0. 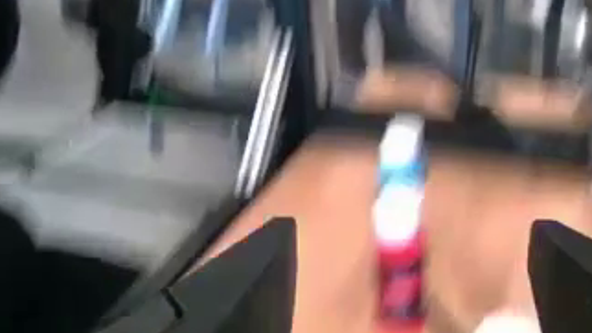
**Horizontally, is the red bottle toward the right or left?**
right

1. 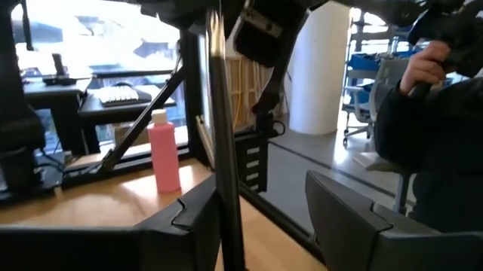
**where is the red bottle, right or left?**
left

